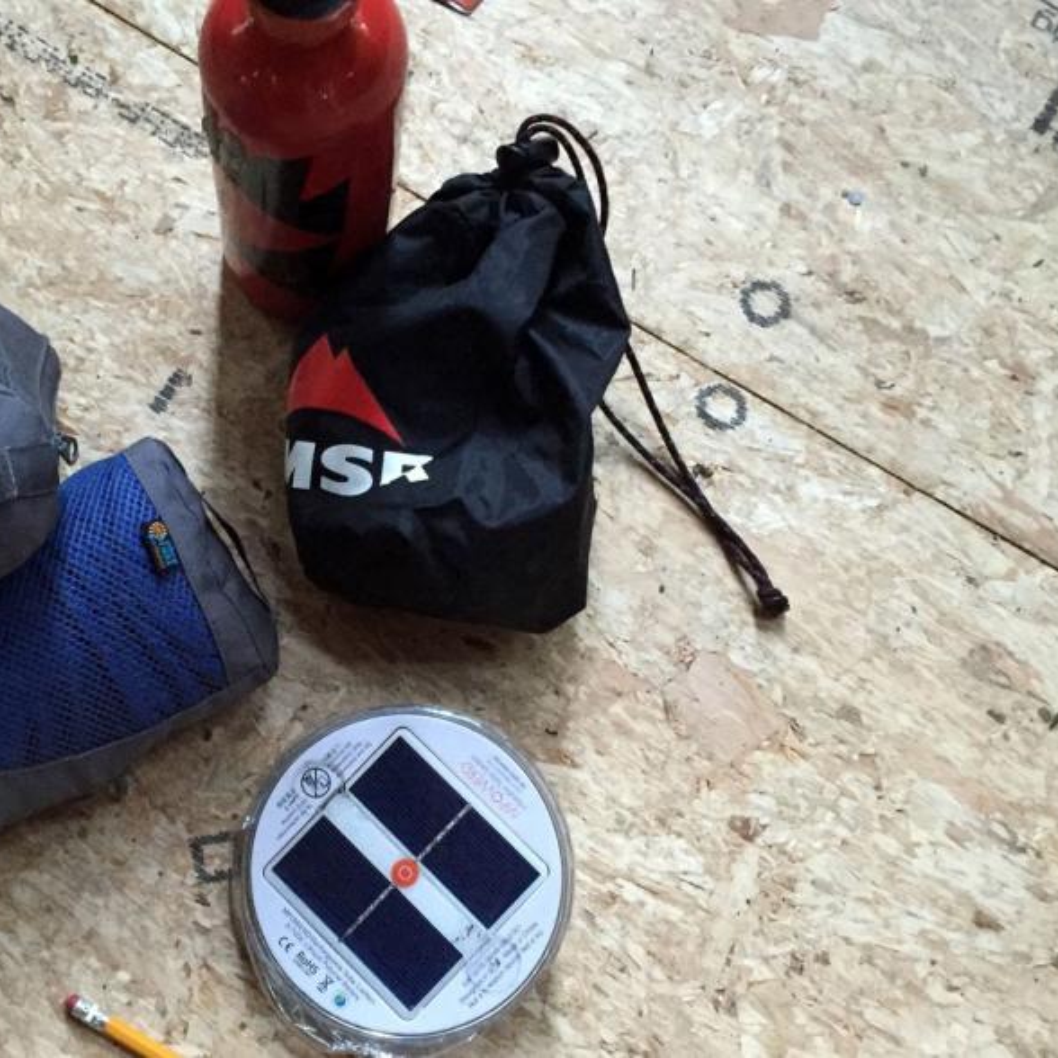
Prompt: i need the depth for the blue and gray stuff sack near (33, 672)
Use a full sentence.
Response: The blue and gray stuff sack near (33, 672) lies at roughly 699 mm from the camera.

Prompt: Please tell me the depth of the black stuff sack near (474, 400) as seen from the camera. Use a full sentence.
Response: The black stuff sack near (474, 400) sits 714 mm from the camera.

Prompt: Can you measure the blue and gray stuff sack near (33, 672) to the solar panel cell near (481, 868)? Use a full sentence.
Response: Measured point to point, the blue and gray stuff sack near (33, 672) and the solar panel cell near (481, 868) are 182 mm apart.

Prompt: Range to the drawstring cord? Use a full sentence.
Response: As far as I can tell, the drawstring cord is 789 mm from the camera.

Prompt: The black stuff sack near (474, 400) to the drawstring cord near (652, 459), how far? Use a full sentence.
Response: The straight-line distance between the black stuff sack near (474, 400) and the drawstring cord near (652, 459) is 108 mm.

Prompt: How far off is the solar panel cell near (481, 868) from whoever took this picture? Use a full sentence.
Response: The solar panel cell near (481, 868) appears at a camera distance of 729 mm.

Prompt: Camera distance of pixel (988, 668)? Tell me briefly.
Response: Pixel (988, 668) has a depth from the camera of 776 mm.

